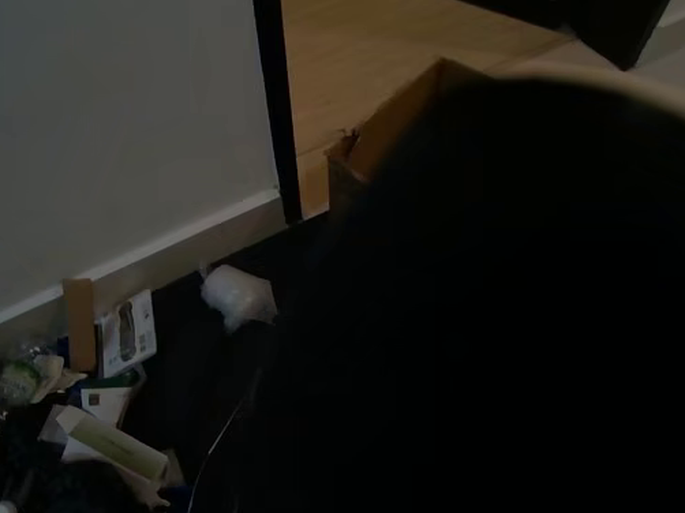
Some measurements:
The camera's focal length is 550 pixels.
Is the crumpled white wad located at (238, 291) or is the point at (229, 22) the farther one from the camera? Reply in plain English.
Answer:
I'd go with the crumpled white wad located at (238, 291).
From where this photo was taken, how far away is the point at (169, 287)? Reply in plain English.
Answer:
About 84.2 cm from the camera.
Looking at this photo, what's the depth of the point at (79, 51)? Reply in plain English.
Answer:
Approximately 52.2 cm.
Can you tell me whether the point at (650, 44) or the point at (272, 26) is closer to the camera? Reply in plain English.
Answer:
Should be the point at (272, 26).
